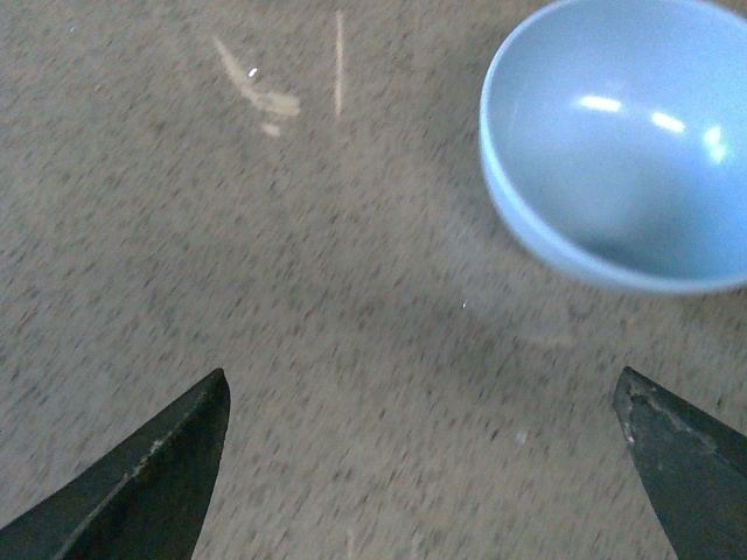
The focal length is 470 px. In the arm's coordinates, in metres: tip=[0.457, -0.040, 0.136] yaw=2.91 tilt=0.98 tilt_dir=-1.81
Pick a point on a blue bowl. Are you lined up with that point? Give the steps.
Blue bowl: pixel (613, 104)
Where the gripper would land if it went straight down: (383, 446)
Error right in the image ≈ 0.111 m
Error up in the image ≈ 0.161 m
Image right, in the arm's axes = (cos(yaw), sin(yaw)) = (cos(2.91), sin(2.91)) = (-0.973, 0.230)
Image up, in the arm's axes = (-sin(yaw), cos(yaw)) = (-0.230, -0.973)
Move = error right · image right + error up · image up = 0.111 · (-0.973, 0.230) + 0.161 · (-0.230, -0.973) = (-0.145, -0.131) m
New position = tip + move = (0.457, -0.040) + (-0.145, -0.131) = (0.312, -0.171) m
Distance to move = √((-0.145)² + (-0.131)²) = 0.195 m
Lined up (within 0.02 m)? 0.195 ≥ 0.02, so no
